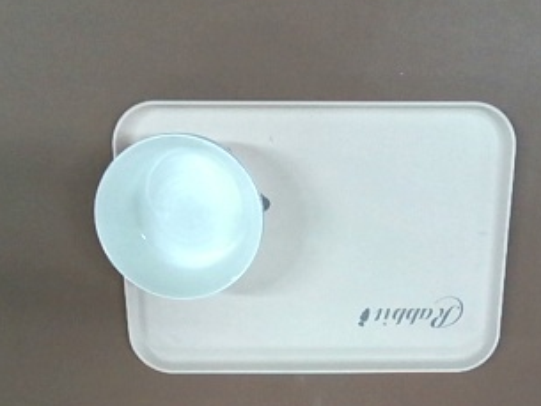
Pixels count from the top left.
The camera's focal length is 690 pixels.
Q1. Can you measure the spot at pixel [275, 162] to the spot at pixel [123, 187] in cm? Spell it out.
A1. twelve centimetres

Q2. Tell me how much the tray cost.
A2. Can't tell from the photo.

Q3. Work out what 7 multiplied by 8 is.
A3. 7 multiplied by 8 is 56.

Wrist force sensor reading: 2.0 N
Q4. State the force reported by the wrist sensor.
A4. The wrist sensor reports a force of 2.0 N.

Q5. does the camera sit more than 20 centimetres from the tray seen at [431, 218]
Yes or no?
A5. yes

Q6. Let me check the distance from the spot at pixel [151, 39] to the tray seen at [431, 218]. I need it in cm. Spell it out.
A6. twenty-five centimetres

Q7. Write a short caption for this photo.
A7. Pale bowl on a cream tray

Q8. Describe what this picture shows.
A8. A pale, light blue bowl sits on the left side of a cream rectangular tray with the word "Rabbit" printed upside down on it, all on a brown surface.

